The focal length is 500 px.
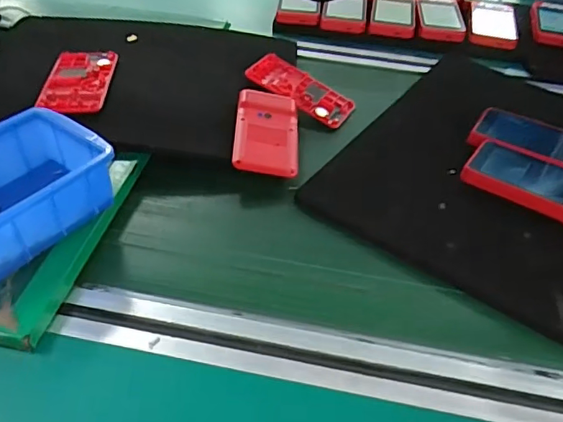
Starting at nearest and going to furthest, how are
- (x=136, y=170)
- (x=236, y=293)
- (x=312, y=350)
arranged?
(x=312, y=350) < (x=236, y=293) < (x=136, y=170)

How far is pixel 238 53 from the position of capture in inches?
23.70

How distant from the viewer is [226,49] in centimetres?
60.6

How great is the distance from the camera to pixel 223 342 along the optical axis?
34.6 centimetres

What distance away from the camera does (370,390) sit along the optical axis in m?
0.32

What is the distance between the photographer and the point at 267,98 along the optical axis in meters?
0.52

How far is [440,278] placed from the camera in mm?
396

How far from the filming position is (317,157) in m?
0.49

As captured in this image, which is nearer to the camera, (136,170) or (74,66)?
(136,170)

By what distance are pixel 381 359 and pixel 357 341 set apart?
0.83 inches

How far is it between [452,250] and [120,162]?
29.4 centimetres

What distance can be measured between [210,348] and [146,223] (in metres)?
0.14

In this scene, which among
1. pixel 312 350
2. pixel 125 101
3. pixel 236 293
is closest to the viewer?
pixel 312 350

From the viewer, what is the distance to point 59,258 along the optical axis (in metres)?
0.36

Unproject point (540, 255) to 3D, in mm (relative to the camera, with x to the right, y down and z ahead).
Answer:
(214, 37, 409)

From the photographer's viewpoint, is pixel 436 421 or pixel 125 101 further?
pixel 125 101

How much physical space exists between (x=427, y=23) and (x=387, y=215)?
1.297 ft

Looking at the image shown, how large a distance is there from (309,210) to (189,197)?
10.9 centimetres

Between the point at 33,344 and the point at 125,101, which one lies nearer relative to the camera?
the point at 33,344

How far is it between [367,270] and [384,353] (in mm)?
78

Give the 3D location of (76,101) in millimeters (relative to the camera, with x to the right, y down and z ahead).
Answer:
(-199, -107, 482)

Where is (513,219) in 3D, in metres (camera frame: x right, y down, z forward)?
(0.205, 0.008, 0.438)

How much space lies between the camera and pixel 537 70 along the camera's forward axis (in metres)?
0.69
